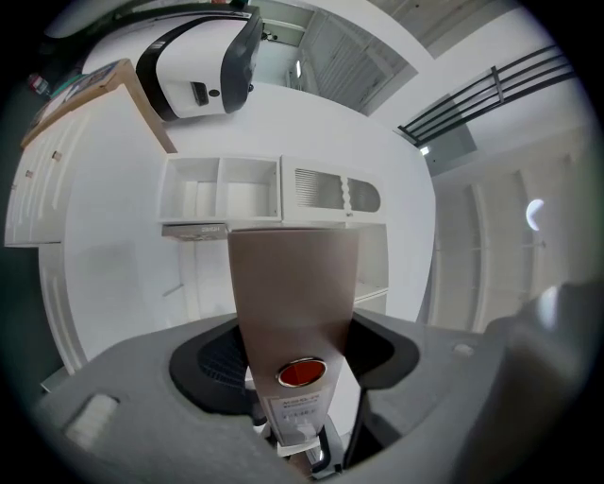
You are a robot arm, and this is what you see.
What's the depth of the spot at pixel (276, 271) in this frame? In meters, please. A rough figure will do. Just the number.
0.08
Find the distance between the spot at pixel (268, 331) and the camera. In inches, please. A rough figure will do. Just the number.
3
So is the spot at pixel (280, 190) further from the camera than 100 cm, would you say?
nope
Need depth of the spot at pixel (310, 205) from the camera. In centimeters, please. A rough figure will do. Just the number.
63
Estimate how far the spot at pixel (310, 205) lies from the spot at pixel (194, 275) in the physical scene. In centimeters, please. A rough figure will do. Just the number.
69
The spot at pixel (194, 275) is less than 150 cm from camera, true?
yep
